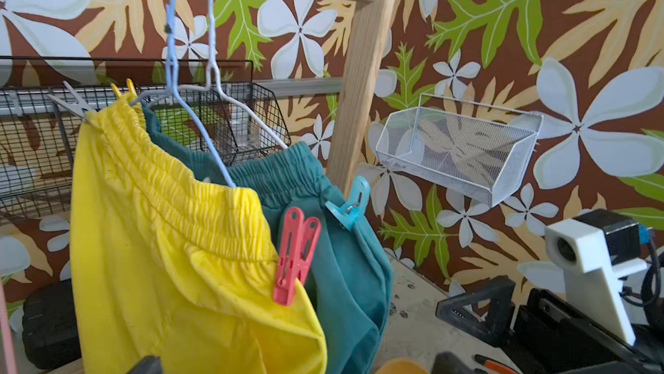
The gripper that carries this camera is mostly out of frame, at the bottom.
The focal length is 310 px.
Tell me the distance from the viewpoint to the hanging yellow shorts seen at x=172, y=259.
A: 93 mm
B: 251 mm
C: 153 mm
B
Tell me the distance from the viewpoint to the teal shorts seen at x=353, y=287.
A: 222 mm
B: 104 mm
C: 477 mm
A
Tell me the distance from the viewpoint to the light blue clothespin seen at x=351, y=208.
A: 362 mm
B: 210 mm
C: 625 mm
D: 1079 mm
B
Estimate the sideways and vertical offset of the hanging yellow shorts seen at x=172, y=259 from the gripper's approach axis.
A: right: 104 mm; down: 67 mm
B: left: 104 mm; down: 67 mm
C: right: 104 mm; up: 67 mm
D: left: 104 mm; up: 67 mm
B
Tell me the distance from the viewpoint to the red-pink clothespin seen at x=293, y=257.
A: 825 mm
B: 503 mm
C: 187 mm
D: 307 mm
C
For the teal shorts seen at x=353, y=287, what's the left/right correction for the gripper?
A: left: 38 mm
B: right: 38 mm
B
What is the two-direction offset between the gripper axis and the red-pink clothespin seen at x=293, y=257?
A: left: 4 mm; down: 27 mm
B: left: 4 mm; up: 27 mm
A
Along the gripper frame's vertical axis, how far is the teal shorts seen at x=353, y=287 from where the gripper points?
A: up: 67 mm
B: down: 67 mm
B
